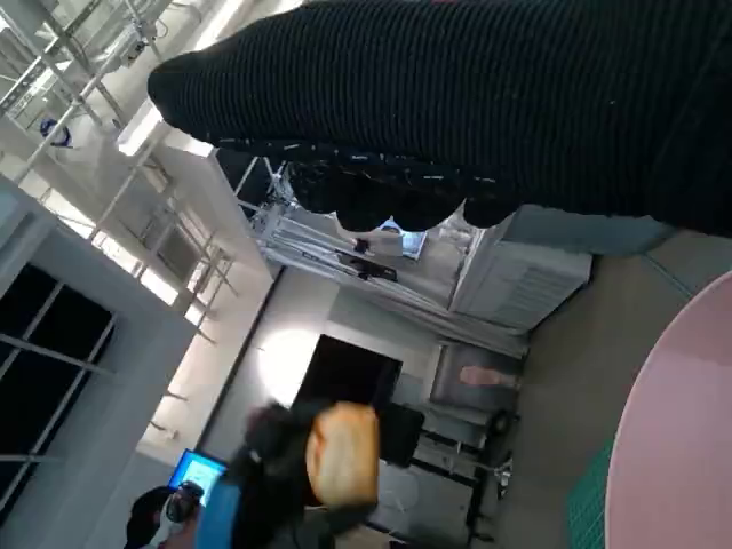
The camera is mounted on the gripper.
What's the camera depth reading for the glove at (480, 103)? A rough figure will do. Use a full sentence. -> Seen from the camera, the glove at (480, 103) lies at a depth of 0.09 m.
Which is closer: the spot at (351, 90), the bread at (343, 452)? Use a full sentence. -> Weighing the spot at (351, 90) against the bread at (343, 452) for camera distance, the nearer is the spot at (351, 90).
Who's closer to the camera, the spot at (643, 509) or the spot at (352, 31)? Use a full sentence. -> Of the spot at (352, 31) and the spot at (643, 509), the one nearer the lens is the spot at (352, 31).
